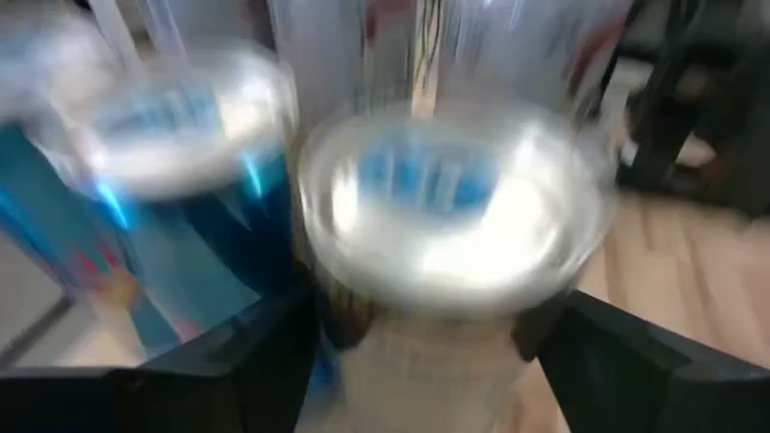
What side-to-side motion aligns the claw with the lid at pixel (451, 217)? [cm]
Right by 0.4 cm.

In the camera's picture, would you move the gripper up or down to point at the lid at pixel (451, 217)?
Up.

